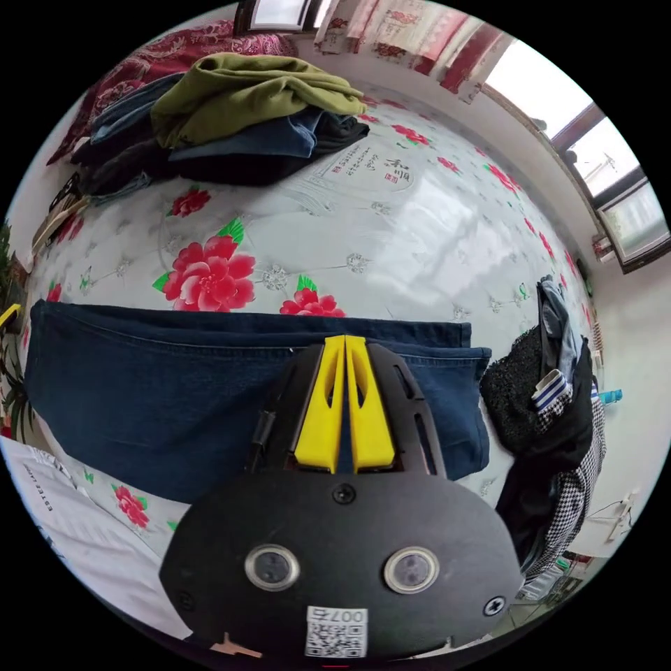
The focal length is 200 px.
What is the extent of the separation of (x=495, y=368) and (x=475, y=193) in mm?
532

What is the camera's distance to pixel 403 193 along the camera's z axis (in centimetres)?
32.1

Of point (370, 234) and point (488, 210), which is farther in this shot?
point (488, 210)

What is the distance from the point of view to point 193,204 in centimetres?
24.1

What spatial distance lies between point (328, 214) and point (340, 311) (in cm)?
16.7

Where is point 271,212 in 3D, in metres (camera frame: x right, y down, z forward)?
(-0.099, -0.203, 0.261)

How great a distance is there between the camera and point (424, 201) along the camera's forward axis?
32.8cm

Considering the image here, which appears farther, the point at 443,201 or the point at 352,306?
the point at 443,201

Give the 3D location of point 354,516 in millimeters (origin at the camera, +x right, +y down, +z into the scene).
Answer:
(5, 45, 39)

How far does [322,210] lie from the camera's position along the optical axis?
277mm

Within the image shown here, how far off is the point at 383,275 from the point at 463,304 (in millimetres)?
155

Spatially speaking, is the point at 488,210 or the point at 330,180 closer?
the point at 330,180

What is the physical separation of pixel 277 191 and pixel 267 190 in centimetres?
1.9

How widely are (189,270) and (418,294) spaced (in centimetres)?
34.1

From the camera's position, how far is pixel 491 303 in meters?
0.31

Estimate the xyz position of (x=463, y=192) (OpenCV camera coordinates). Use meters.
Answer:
(0.362, -0.416, 0.379)

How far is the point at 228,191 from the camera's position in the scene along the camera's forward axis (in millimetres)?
256

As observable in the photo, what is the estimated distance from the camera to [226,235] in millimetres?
242

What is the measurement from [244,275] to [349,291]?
5.64 inches

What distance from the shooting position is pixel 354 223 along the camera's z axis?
28.2 cm

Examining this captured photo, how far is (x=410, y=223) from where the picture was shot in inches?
12.01
